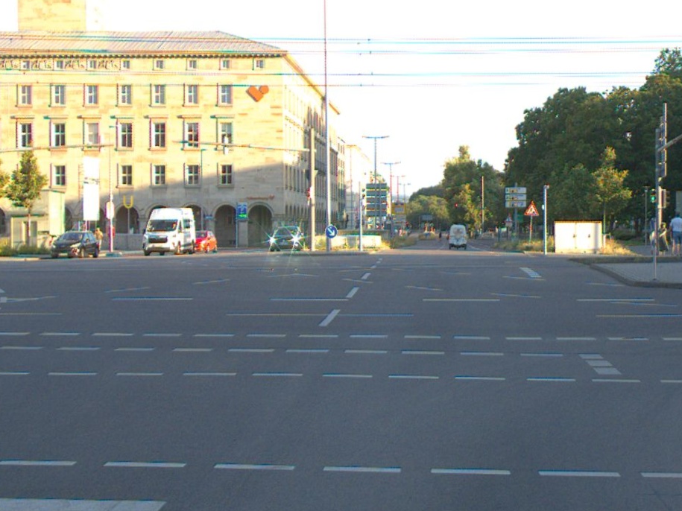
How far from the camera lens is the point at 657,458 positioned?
26.7ft

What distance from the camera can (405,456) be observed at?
324 inches

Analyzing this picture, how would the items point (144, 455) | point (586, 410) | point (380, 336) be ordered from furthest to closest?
point (380, 336) > point (586, 410) > point (144, 455)

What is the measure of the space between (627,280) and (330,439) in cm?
1940

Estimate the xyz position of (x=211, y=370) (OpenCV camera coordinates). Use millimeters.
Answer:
(-1339, 1143, 12739)

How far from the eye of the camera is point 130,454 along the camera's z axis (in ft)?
27.3

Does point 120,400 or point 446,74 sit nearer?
point 120,400

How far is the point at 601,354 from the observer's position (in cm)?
1416

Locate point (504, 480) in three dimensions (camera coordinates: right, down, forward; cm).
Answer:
(102, 134, 749)

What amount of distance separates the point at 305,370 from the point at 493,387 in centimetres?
211

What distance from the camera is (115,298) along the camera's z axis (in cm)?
2398

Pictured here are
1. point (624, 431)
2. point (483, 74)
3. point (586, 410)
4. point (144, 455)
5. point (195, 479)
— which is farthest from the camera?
point (483, 74)

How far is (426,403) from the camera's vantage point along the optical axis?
1065 cm

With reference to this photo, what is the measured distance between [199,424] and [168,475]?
6.15 feet

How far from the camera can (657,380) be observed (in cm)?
1200

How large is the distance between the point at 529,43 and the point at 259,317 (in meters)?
19.5

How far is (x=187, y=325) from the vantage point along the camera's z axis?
17898 mm

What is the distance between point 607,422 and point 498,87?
98.6 feet

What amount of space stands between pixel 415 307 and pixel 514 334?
15.3ft

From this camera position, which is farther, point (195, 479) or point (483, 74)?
point (483, 74)

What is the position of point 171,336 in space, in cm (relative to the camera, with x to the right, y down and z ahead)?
(-226, 103, 1647)

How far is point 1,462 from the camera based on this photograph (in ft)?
26.2

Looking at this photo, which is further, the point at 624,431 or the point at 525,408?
the point at 525,408
